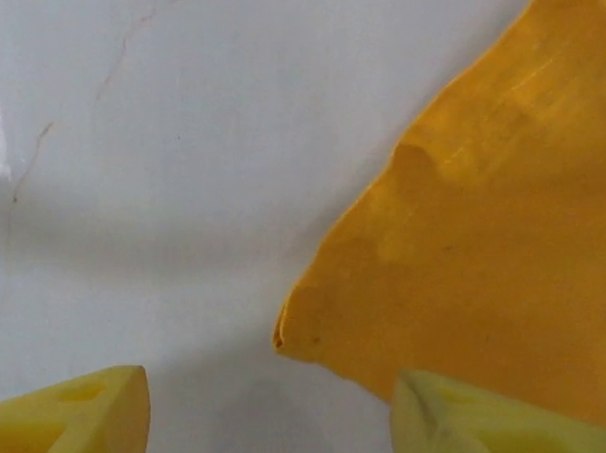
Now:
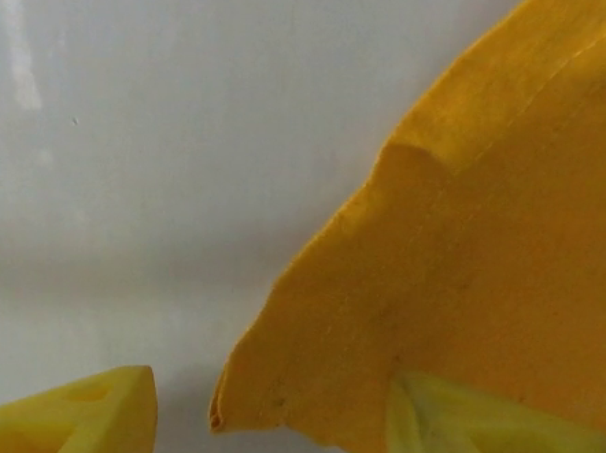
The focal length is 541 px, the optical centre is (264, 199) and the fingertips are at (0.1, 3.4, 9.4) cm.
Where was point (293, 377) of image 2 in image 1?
[328, 320]
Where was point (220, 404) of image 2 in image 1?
[282, 330]
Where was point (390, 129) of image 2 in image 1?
[398, 135]
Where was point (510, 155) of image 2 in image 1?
[476, 157]
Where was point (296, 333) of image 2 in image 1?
[333, 283]
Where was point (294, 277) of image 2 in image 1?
[333, 240]
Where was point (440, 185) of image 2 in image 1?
[432, 175]
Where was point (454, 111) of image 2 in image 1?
[439, 124]
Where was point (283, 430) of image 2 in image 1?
[314, 365]
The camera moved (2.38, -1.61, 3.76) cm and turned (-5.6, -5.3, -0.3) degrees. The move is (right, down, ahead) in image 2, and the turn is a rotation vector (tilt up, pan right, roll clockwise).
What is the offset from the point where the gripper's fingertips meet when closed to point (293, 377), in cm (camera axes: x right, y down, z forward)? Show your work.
Match in image 1: (328, 320)
Lens distortion: small
With the camera's turn undone = (328, 320) rotated by (5.6, 5.3, 0.3) degrees = (377, 267)
Shift in y = 267 − 377 = -110 px
Pixels from centre = 267 − 199 = 68 px
Depth = (focal length × move down − pixels from centre × move ahead) / shift = (541 × (-1.61) − 68 × 3.76) / (-110) = (-871.01 − 255.68) / (-110) = -1126.69 / (-110) = 10.2 cm
Right of the camera = (x − centre x) × depth / focal length = (293 − 264) × 10.2 / 541 = 0.5 cm
Down from the camera = (y − centre y) × depth / focal length = (377 − 199) × 10.2 / 541 = 3.4 cm
Offset = (right, down, depth) − fingertips = (0.5, 3.4, 10.2) − (0.1, 3.4, 9.4) = (0.4, 0.0, 0.8) cm
Would the fingertips close on that exact spot? maybe
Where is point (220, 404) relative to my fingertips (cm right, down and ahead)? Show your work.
Match in image 1: (282, 330)
Lens distortion: small
With the camera's turn undone = (282, 330) rotated by (5.6, 5.3, 0.3) degrees = (331, 276)
Shift in y = 276 − 404 = -128 px
Pixels from centre = 276 − 199 = 77 px
Depth = (focal length × move down − pixels from centre × move ahead) / shift = (541 × (-1.61) − 77 × 3.76) / (-128) = (-871.01 − 289.52) / (-128) = -1160.53 / (-128) = 9.1 cm
Right of the camera = (x − centre x) × depth / focal length = (220 − 264) × 9.1 / 541 = -0.7 cm
Down from the camera = (y − centre y) × depth / focal length = (404 − 199) × 9.1 / 541 = 3.4 cm
Offset = (right, down, depth) − fingertips = (-0.7, 3.4, 9.1) − (0.1, 3.4, 9.4) = (-0.8, 0.0, -0.3) cm
Would the fingertips close on that exact spot? yes
